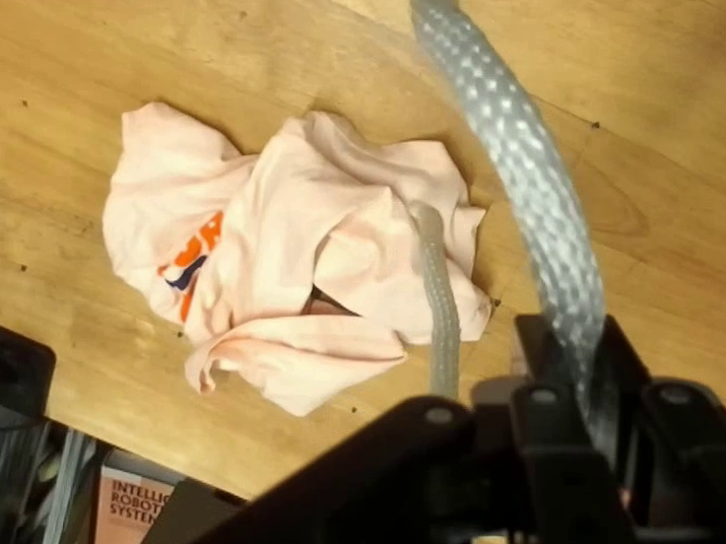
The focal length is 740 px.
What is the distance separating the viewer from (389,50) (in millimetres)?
498

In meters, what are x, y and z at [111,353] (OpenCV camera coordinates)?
(-0.216, 0.071, 0.669)

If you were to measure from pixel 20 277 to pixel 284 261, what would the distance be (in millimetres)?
262

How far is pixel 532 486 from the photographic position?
0.310 feet

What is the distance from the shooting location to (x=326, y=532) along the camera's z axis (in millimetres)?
95

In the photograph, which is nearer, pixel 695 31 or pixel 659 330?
pixel 695 31

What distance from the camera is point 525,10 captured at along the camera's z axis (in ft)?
1.530

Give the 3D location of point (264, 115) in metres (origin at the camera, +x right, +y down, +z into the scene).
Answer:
(-0.069, -0.112, 0.539)

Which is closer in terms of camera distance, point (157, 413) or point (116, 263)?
point (116, 263)

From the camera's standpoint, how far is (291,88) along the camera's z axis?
1.725 feet

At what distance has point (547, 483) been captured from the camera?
9.5cm

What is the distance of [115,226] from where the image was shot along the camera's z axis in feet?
1.855

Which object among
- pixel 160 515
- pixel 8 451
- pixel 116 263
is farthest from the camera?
pixel 8 451

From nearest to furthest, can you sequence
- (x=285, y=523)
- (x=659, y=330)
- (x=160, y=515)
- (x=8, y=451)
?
(x=285, y=523) → (x=659, y=330) → (x=160, y=515) → (x=8, y=451)

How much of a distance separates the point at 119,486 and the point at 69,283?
736 millimetres

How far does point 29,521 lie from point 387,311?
197.2cm

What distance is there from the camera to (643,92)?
47.1 centimetres

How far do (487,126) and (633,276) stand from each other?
421mm

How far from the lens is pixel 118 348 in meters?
0.664

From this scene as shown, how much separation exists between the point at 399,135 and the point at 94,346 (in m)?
0.336

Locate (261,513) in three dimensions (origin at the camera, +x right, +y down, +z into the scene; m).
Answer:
(-0.013, 0.031, 0.099)

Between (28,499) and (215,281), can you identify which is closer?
(215,281)

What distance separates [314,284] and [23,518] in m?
1.949
